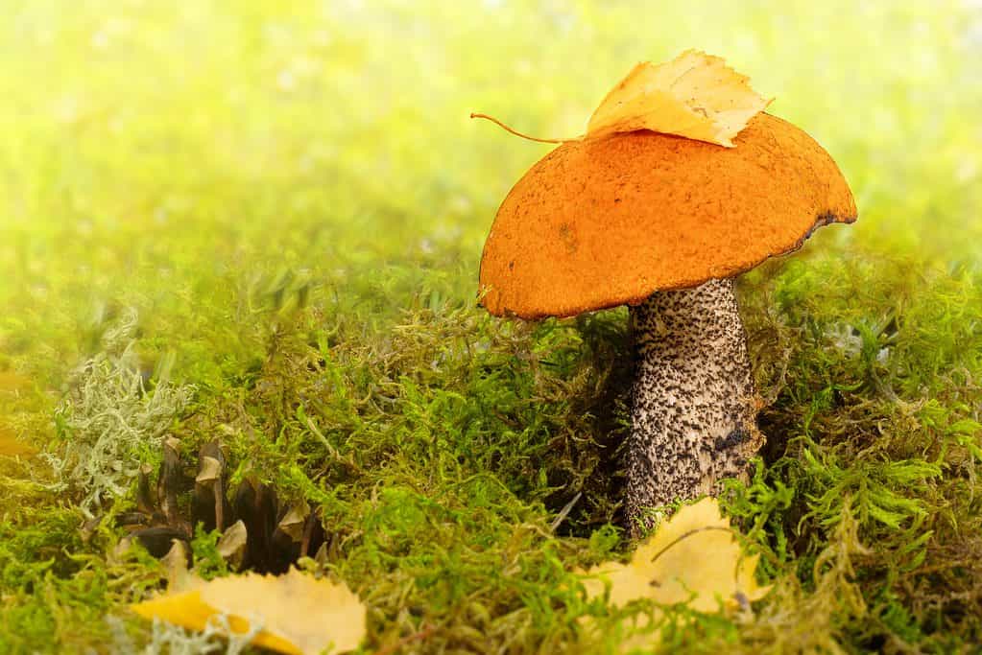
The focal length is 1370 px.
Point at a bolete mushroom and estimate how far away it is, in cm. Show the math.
Position in the image: (665, 274)
Opposite edges: (660, 133), (665, 502)
Apparent size = √((665 - 660)² + (502 - 133)²) = 369 px
Physical size ≈ 9.1 cm
Distance = focal length × physical size / apparent size = 1370 × 9.1 / 369 = 33.8 cm
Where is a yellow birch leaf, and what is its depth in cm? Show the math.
Position in the image: (681, 101)
Opposite edges: (598, 106), (769, 101)
Apparent size = √((769 - 598)² + (106 - 101)²) = 171 px
Physical size ≈ 4.3 cm
Distance = focal length × physical size / apparent size = 1370 × 4.3 / 171 = 34.5 cm
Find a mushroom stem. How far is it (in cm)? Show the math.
Position in the image: (687, 397)
Opposite edges: (644, 525), (701, 286)
Apparent size = √((701 - 644)² + (525 - 286)²) = 246 px
Physical size ≈ 6.6 cm
Distance = focal length × physical size / apparent size = 1370 × 6.6 / 246 = 36.8 cm
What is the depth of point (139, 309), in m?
0.447
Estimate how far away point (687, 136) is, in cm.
33.4
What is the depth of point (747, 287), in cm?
41.9
